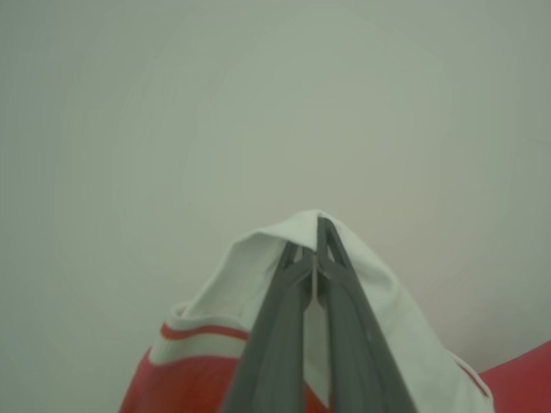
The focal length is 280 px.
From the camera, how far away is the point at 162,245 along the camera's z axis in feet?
0.746

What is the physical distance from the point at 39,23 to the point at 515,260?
0.576 meters

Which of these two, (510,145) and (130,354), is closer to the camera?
(130,354)

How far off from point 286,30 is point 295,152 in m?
0.127

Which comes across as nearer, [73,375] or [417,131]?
[73,375]

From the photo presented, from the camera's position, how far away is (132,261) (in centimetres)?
22.2

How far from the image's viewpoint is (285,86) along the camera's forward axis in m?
0.275

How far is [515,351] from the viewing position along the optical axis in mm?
342

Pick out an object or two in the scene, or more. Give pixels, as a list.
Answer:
- red-and-white jersey garment (405,327)

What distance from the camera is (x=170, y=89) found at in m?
0.235

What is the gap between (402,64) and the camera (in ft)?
1.030

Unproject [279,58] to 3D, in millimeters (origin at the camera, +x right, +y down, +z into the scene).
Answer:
(4, -145, 277)

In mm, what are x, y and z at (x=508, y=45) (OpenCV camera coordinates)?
(317, -221, 344)

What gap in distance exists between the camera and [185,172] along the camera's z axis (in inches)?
9.03

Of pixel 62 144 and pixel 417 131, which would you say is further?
pixel 417 131

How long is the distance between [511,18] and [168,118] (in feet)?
1.512

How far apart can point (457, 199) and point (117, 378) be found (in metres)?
0.421

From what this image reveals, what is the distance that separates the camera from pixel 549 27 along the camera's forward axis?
358mm
